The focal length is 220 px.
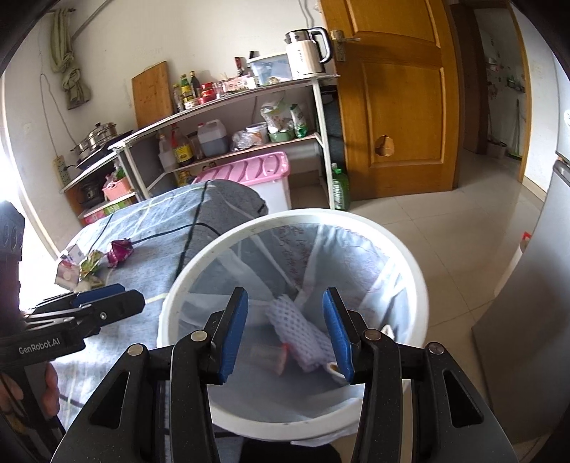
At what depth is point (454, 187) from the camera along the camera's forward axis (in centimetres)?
118.0

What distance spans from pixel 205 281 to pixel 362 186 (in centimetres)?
114.7

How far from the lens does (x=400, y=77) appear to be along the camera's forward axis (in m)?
0.768

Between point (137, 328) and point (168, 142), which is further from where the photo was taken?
point (168, 142)

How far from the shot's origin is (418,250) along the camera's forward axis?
34.31 inches

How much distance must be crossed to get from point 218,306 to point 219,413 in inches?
6.00

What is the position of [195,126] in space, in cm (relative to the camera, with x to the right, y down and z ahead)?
(-55.3, -71.2, 116.6)

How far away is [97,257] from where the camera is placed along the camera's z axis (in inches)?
11.54

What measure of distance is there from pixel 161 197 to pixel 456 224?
1.343 metres

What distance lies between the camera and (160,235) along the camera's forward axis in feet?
1.138

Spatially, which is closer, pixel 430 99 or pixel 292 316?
pixel 292 316

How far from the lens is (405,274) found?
16.7 centimetres

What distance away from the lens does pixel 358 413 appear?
0.300ft

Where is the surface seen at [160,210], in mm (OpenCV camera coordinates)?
(-276, -66, 436)

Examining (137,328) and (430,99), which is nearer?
(137,328)

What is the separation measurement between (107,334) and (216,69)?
1.439m

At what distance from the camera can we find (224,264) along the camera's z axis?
10.44 inches

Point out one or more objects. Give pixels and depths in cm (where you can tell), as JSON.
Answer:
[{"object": "plastic liner", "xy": [360, 256], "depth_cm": 24.4}, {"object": "white bin", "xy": [185, 281], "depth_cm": 22.2}, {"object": "white foam net", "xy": [298, 335]}]
